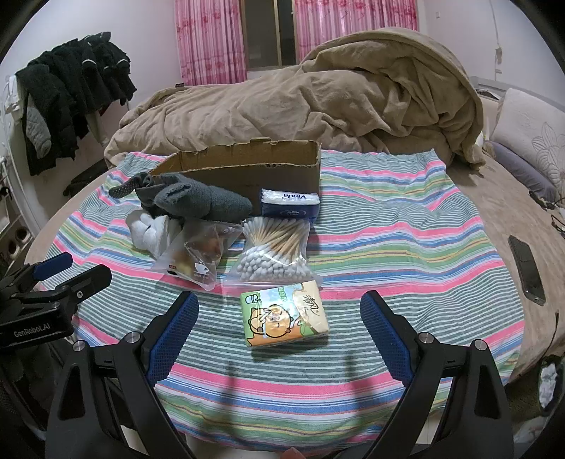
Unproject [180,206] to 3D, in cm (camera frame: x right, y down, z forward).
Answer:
(-9.3, -2.4, 19.0)

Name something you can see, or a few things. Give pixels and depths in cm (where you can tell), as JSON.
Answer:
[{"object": "blue Vinda tissue pack", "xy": [290, 208], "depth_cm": 20.3}, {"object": "brown duvet", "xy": [318, 99], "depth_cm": 42.4}, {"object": "clear snack bag", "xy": [198, 254]}, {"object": "open cardboard box", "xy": [254, 170], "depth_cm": 23.6}, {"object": "green cartoon tissue pack", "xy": [283, 314], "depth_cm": 15.5}, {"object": "black phone", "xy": [526, 268]}]

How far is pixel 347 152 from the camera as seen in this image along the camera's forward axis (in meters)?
0.42

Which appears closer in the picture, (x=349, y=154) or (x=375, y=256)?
(x=375, y=256)

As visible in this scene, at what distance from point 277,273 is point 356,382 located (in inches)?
4.57

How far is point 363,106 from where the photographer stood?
390mm

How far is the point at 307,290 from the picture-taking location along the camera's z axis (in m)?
0.17

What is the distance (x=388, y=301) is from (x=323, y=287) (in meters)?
0.07

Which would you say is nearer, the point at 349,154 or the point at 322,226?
the point at 322,226

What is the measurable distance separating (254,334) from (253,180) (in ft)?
0.54

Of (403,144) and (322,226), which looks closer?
(322,226)

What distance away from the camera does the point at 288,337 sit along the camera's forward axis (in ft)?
0.48

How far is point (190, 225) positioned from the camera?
21.3 cm

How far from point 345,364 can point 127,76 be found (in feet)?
6.94

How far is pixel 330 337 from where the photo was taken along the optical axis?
16.6 cm

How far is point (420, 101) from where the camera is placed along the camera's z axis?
1.142ft

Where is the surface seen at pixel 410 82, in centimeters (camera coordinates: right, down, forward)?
(28.4, -32.5, 32.4)

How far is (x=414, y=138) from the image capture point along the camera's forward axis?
1.402ft
